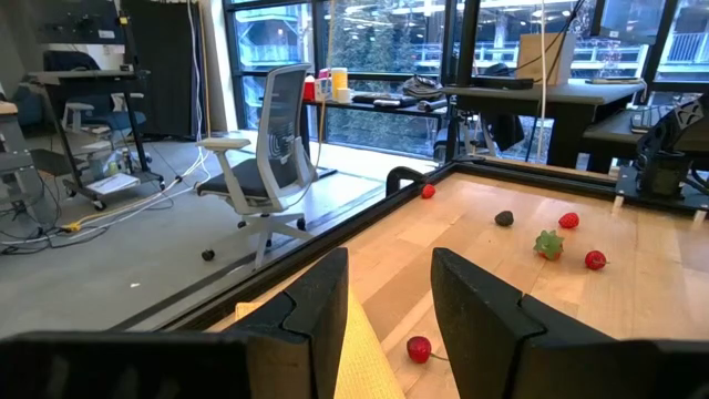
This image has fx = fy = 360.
In the image, the sideways direction toward the red berry @ x=594, y=256 for the gripper is right.
The answer for where the red fruit @ x=419, y=344 is vertically in the image relative to the red berry @ x=594, y=256 is down.
If the robot picked up the red fruit @ x=419, y=344, it would carry it to the red berry @ x=594, y=256 by moving it to the right in the frame.
